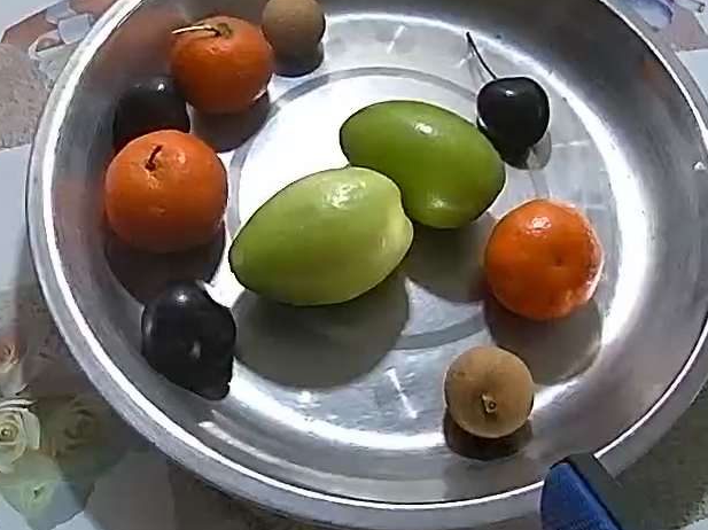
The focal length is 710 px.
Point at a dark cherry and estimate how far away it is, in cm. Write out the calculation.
Pixel: (191, 335)
Edge pixels: (182, 386), (194, 281)
Size in the image = √((194 - 182)² + (386 - 281)²) = 106 px
Physical size ≈ 3.1 cm
Depth = focal length × physical size / size in the image = 710 × 3.1 / 106 = 20.8 cm
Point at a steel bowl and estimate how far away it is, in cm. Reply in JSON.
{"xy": [325, 428], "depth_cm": 20.5}
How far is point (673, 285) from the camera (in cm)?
20.2
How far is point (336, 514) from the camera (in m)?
0.16
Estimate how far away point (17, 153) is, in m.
0.26
